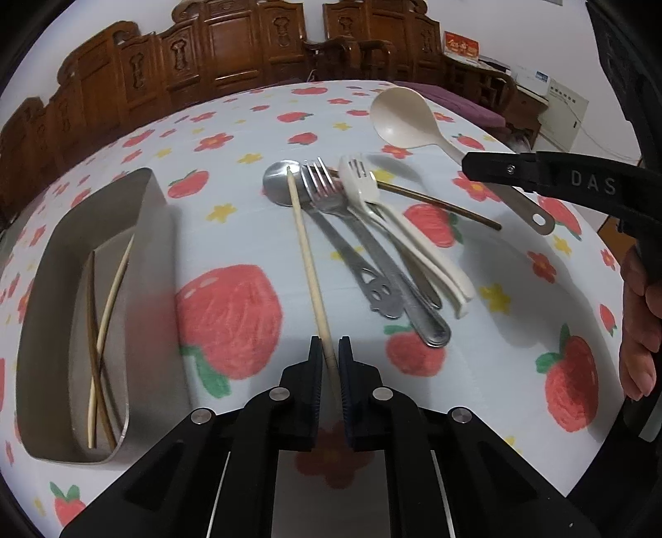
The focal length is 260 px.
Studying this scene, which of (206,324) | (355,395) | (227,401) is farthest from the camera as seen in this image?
(206,324)

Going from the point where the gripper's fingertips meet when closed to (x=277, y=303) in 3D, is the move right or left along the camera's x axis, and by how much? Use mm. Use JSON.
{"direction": "left", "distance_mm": 31}

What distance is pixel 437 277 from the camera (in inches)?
6.14

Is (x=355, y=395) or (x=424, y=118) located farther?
(x=424, y=118)

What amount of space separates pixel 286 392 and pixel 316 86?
2.047 feet

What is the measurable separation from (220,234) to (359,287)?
0.112m

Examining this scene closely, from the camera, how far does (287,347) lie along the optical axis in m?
0.132

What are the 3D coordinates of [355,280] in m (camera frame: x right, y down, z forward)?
(0.015, 0.000, 0.157)

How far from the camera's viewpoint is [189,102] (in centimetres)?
81.6

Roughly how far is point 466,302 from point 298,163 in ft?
0.553

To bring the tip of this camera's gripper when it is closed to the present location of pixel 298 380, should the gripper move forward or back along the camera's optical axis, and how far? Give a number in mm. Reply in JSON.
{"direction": "back", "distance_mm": 40}

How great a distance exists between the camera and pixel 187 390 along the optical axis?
11.3cm

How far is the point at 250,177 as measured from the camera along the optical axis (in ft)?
0.737

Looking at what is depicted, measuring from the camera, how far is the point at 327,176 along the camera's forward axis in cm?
19.7

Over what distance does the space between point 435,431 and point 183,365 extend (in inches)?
5.14

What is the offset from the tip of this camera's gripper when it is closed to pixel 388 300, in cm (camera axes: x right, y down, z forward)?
(3.4, -2.4, 1.7)

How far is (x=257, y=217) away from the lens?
0.623 ft

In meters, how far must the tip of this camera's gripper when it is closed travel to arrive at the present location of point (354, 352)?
0.013

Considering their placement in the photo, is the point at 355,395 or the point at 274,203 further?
the point at 274,203

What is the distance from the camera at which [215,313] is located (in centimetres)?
14.3

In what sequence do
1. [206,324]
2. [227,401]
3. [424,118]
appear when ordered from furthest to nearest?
[424,118] > [206,324] > [227,401]

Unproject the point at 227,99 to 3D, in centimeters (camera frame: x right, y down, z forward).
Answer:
(-23.5, -41.5, 43.6)

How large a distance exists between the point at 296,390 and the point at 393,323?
76 millimetres

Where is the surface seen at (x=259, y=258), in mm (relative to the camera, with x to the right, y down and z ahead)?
(-48, -16, 167)

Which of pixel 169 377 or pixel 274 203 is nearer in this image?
pixel 169 377

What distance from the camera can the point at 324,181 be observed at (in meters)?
0.196

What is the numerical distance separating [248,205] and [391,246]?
12.2cm
